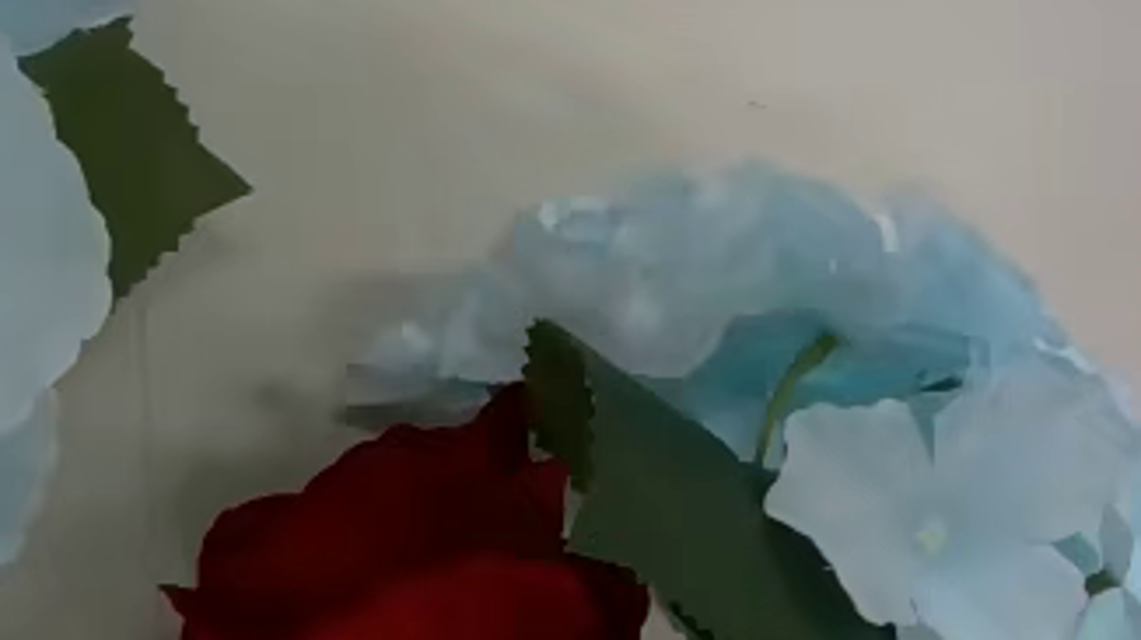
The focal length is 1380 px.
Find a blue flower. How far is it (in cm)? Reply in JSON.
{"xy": [971, 526], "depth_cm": 22.6}
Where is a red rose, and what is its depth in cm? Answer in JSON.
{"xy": [411, 617], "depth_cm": 20.9}
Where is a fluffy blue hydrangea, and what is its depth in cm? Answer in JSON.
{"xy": [1034, 571], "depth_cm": 22.5}
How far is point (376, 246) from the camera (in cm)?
28.9
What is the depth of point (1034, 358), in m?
0.228
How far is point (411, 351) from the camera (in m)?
0.284
